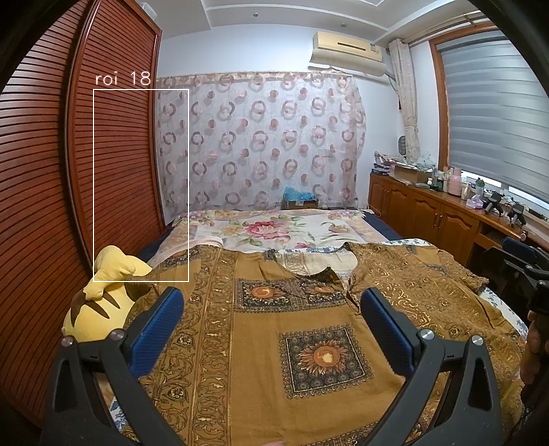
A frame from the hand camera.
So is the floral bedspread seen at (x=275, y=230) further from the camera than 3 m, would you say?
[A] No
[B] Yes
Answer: [A]
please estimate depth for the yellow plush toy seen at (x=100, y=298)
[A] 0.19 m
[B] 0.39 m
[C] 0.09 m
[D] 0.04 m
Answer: [B]
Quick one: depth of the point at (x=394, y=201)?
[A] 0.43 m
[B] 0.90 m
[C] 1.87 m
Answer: [C]
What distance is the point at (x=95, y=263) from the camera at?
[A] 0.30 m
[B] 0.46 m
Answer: [B]
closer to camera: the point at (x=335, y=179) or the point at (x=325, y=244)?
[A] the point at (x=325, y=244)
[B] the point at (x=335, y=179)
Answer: [A]
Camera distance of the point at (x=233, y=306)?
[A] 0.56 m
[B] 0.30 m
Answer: [B]
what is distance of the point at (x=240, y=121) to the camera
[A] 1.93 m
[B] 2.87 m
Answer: [A]
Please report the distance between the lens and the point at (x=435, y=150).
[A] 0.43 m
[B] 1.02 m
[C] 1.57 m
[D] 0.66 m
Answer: [C]
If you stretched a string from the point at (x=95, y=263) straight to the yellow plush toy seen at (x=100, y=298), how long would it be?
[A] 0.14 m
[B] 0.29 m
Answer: [A]
